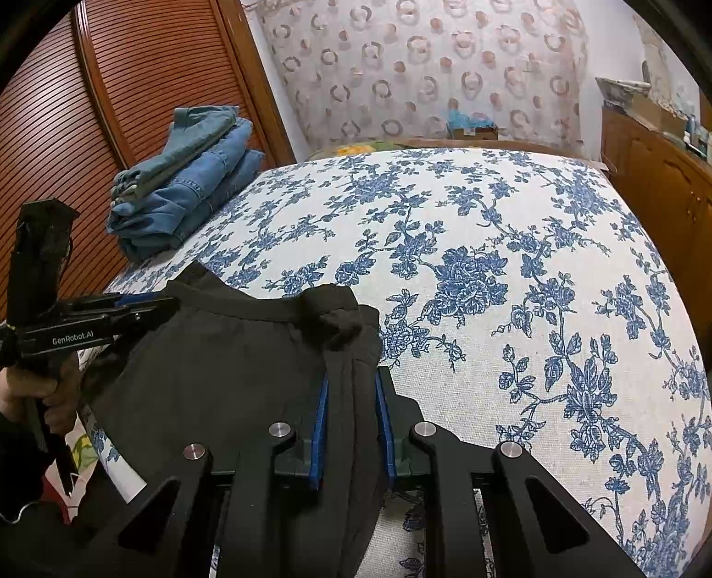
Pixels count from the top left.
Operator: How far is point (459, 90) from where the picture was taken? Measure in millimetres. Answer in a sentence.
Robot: Measured from the camera, point (459, 90) is 1488 millimetres away.
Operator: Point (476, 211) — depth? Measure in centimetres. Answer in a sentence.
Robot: Point (476, 211) is at a depth of 23.3 centimetres.
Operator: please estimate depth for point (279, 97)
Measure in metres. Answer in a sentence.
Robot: The range from the camera to point (279, 97) is 1.881 metres.
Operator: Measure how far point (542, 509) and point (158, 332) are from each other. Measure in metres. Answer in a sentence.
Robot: Measured point to point, point (542, 509) and point (158, 332) are 0.252 metres apart.
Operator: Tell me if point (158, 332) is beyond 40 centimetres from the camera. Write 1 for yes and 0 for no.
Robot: 0
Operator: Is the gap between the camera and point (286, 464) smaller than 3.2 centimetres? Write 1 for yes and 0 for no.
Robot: 0
